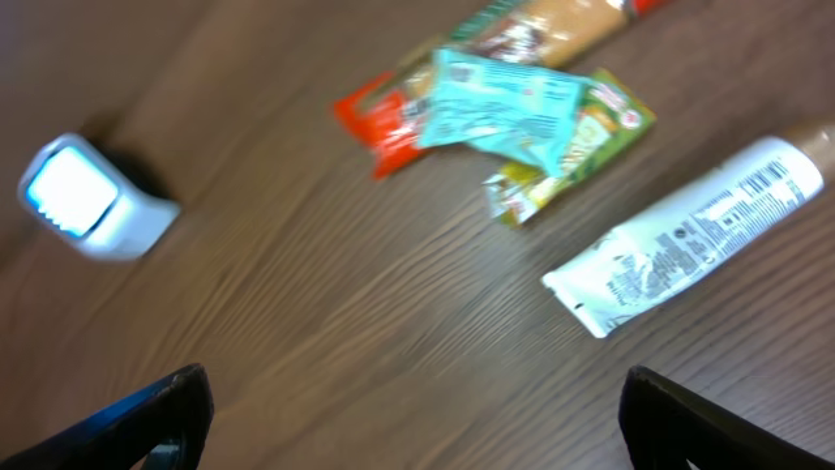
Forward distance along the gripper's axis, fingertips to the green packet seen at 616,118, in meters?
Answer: 0.249 meters.
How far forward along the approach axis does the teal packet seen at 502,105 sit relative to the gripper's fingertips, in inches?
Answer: Looks like 10.8 inches.
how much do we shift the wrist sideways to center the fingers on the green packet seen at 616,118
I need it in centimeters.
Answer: Should be 14.9 centimeters right.
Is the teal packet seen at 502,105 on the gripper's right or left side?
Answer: For the teal packet seen at 502,105, it's right.
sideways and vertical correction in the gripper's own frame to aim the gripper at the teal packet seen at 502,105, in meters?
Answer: Move the gripper 0.068 meters right and 0.025 meters up.
